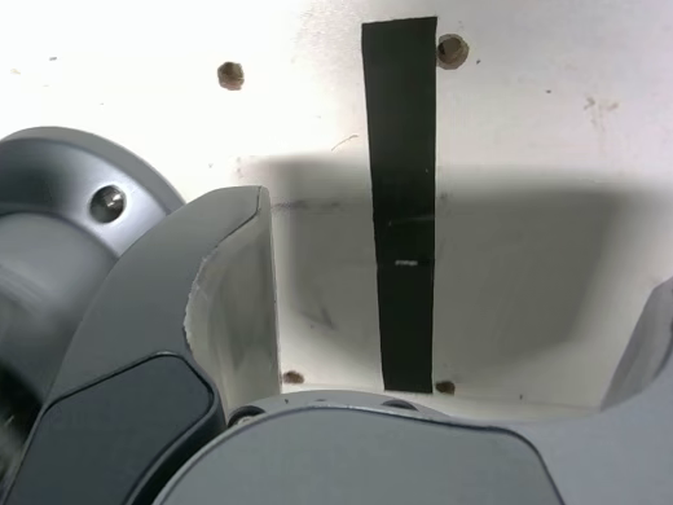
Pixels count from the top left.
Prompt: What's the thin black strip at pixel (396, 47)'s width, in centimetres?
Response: ~1.9 centimetres.

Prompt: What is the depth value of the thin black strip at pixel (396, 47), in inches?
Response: ~5.5 inches.

